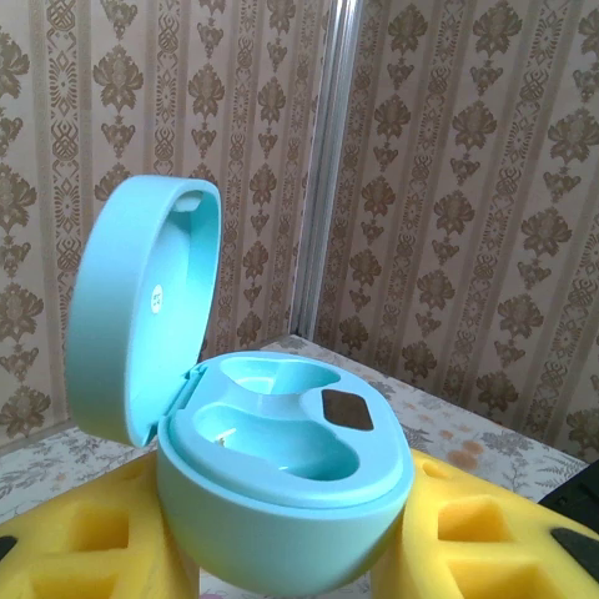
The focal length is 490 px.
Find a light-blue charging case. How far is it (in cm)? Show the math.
Position in the image: (266, 464)
Edge pixels: (91, 236), (360, 573)
Apparent span = sqrt((360 - 91)**2 + (573 - 236)**2) = 431 px
Physical span ~ 6.2 cm
Depth = focal length * physical span / apparent span = 490 * 6.2 / 431 = 7.0 cm
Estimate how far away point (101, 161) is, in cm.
60.0
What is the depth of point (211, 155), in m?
0.730
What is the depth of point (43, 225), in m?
0.568
